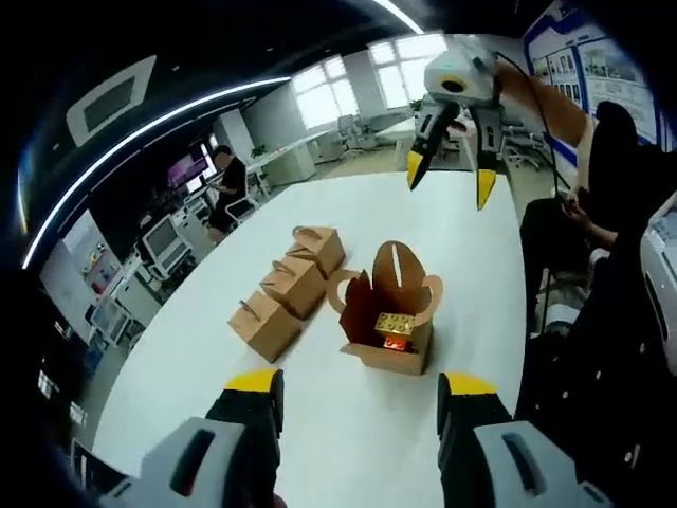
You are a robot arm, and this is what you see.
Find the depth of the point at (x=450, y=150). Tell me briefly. It's roughly 3.15 metres from the lens.
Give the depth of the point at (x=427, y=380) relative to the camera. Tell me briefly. The camera is 0.30 metres from the point at (x=427, y=380).
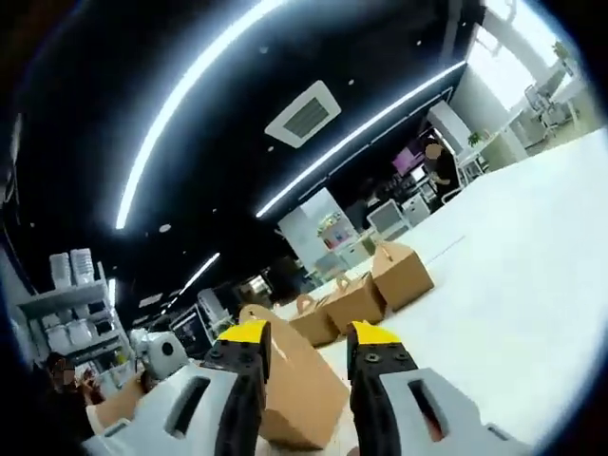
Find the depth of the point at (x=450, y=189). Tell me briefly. It's roughly 1.83 metres from the lens.
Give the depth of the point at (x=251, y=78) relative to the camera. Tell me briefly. The camera is 1.48 metres from the point at (x=251, y=78).
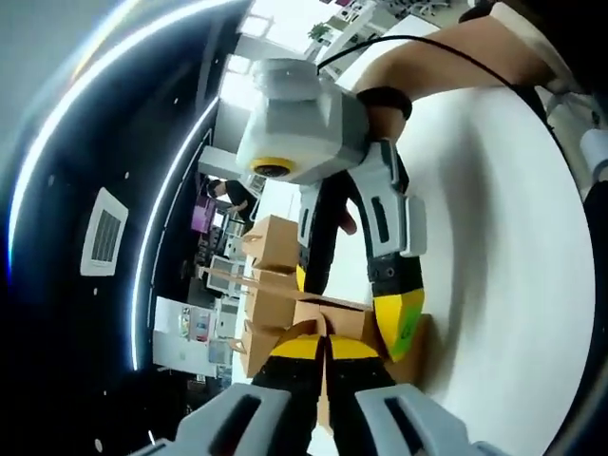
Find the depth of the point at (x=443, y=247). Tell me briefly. It's roughly 0.20 metres from the lens.
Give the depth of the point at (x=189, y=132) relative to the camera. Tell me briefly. The camera is 3.38 metres from the point at (x=189, y=132).
